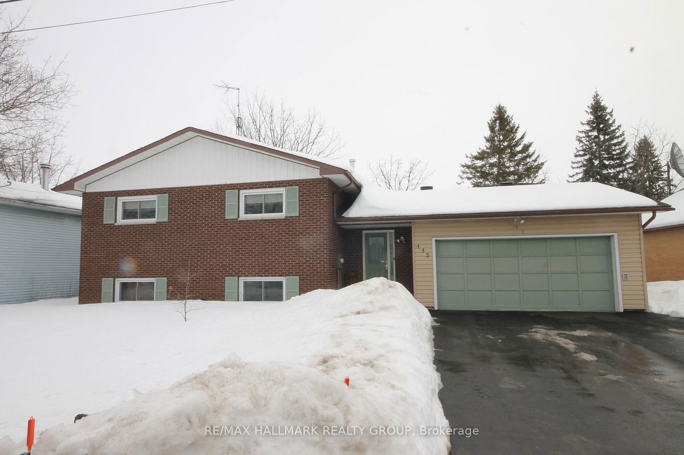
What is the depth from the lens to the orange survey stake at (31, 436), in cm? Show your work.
Opposite edges: (32, 416), (29, 454)
True size across the view ~ 23.9 cm
Size in pixels = sqrt((32 - 29)**2 + (454 - 416)**2) = 38 px
Focal length ~ 370 px
Distance = focal length * true size / size in pixels = 370 * 23.9 / 38 = 232.7 cm
